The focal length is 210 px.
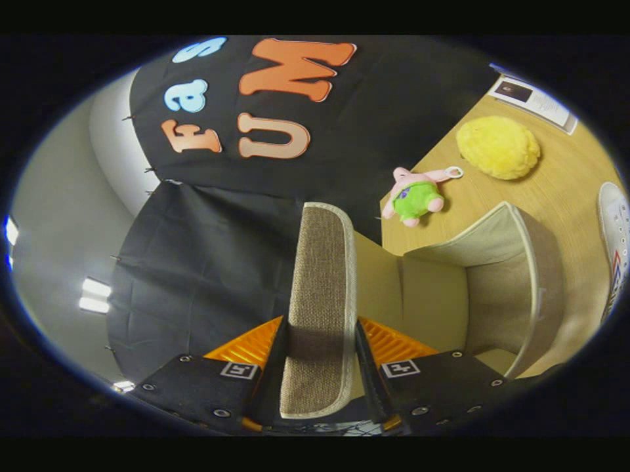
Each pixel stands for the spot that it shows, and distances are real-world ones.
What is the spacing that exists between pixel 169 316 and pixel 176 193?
20.96 inches

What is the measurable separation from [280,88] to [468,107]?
0.484 metres

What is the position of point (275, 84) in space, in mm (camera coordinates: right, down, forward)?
(-104, -392, 424)

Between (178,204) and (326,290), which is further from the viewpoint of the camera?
(178,204)

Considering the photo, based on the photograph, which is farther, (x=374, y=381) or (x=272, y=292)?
(x=272, y=292)

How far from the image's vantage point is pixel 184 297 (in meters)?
0.623

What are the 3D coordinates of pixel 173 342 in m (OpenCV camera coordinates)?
(-0.512, 0.391, 0.543)

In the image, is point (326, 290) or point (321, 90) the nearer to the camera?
point (326, 290)

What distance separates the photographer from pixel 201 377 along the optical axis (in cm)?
6.3

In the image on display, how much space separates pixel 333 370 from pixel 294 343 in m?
0.032

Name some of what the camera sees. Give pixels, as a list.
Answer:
- storage box [512, 288]
- white sneaker [615, 243]
- wooden table [558, 190]
- printed sheet [534, 98]
- fluffy yellow plush [499, 147]

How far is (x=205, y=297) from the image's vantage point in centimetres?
65.0

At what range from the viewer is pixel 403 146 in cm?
51.6

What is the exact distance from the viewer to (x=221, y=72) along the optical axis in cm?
38.5

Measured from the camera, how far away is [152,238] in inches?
25.86

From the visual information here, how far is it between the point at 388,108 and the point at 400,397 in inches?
21.93

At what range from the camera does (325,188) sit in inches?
30.04

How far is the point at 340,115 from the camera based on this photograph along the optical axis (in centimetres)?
48.6
